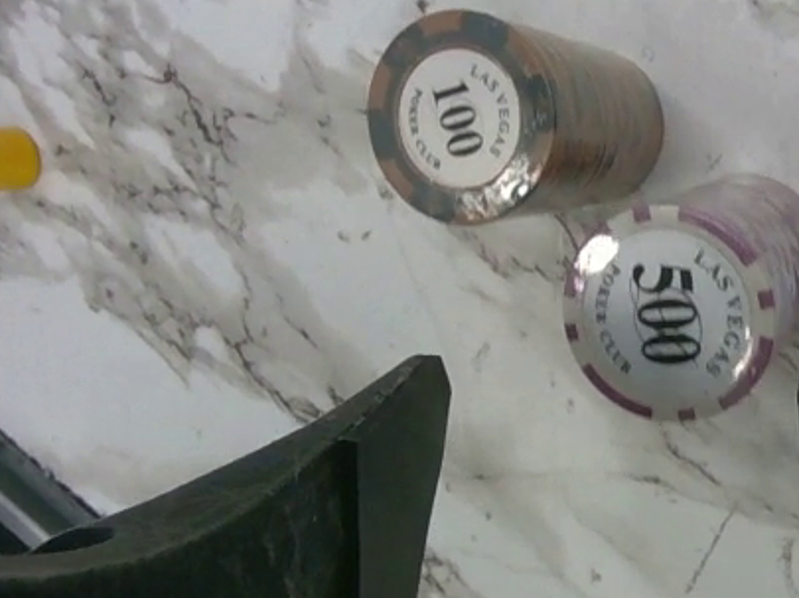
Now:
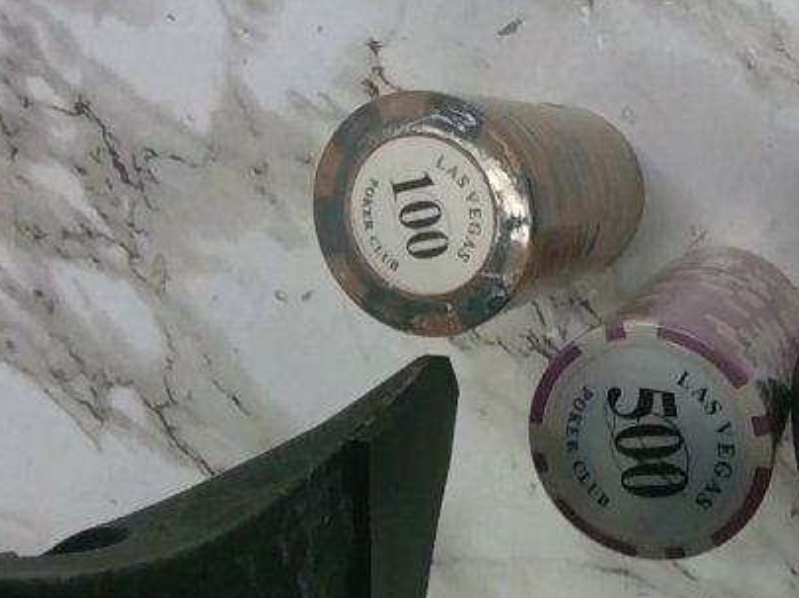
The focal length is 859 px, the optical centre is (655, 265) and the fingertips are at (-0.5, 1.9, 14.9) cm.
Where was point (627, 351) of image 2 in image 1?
[651, 233]
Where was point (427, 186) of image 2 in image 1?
[463, 92]
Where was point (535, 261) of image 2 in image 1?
[556, 160]
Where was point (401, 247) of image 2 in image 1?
[442, 148]
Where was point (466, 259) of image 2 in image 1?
[497, 154]
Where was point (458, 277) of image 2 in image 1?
[490, 171]
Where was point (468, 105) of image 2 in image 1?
[497, 21]
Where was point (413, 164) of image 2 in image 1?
[451, 74]
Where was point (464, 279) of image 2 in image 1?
[495, 172]
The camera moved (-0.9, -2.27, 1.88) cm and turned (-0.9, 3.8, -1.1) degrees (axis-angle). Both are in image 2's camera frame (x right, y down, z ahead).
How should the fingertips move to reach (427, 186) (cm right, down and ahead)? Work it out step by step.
Same point in image 1: (463, 92)
Lens distortion: small
Corrected for the turn = (463, 92) rotated by (0.9, -3.8, 1.1) degrees = (405, 71)
Shift in y = 71 - 186 = -115 px
Pixels from centre = 71 - 265 = -194 px
Depth = (focal length · move down - pixels from centre · move ahead) / shift = (859 · (-2.27) - (-194) · 1.88) / (-115) = (-1949.93 - (-364.72)) / (-115) = -1585.21 / (-115) = 13.8 cm
Right of the camera = (x - centre x) · depth / focal length = (427 - 655) · 13.8 / 859 = -3.7 cm
Down from the camera = (y - centre y) · depth / focal length = (186 - 265) · 13.8 / 859 = -1.3 cm
From the fingertips = (right, down, depth) - fingertips = (-3.7, -1.3, 13.8) - (-0.5, 1.9, 14.9) = (-3.2, -3.2, -1.1) cm
Is that point where the fingertips would close? no
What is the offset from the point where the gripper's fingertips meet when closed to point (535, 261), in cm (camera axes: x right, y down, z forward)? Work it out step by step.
Same point in image 1: (556, 160)
Lens distortion: small
Corrected for the turn = (556, 160) rotated by (0.9, -3.8, 1.1) degrees = (500, 143)
Shift in y = 143 - 261 = -118 px
Pixels from centre = 143 - 265 = -122 px
Depth = (focal length · move down - pixels from centre · move ahead) / shift = (859 · (-2.27) - (-122) · 1.88) / (-118) = (-1949.93 - (-229.36)) / (-118) = -1720.57 / (-118) = 14.6 cm
Right of the camera = (x - centre x) · depth / focal length = (535 - 655) · 14.6 / 859 = -2.0 cm
Down from the camera = (y - centre y) · depth / focal length = (261 - 265) · 14.6 / 859 = -0.1 cm
From the fingertips = (right, down, depth) - fingertips = (-2.0, -0.1, 14.6) - (-0.5, 1.9, 14.9) = (-1.5, -2.0, -0.3) cm
Is that point where the fingertips would close? maybe
